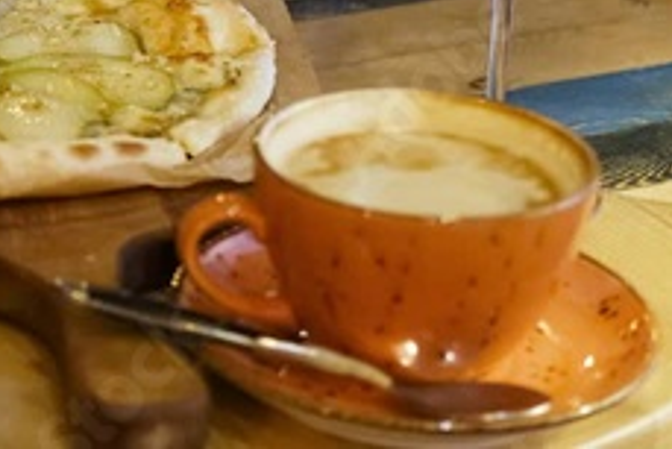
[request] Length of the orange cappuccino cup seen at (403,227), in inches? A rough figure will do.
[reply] 5
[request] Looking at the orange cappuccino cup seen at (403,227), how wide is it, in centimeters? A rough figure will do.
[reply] 10
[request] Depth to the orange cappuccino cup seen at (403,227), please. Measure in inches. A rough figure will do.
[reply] 41
